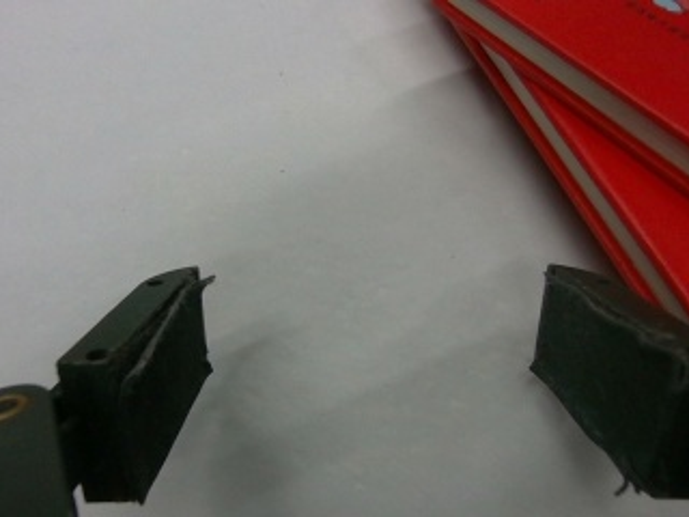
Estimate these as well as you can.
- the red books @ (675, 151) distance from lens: 9.5 centimeters
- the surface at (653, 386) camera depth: 6.5 centimeters
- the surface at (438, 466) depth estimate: 10.0 centimeters
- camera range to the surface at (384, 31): 16.3 centimeters
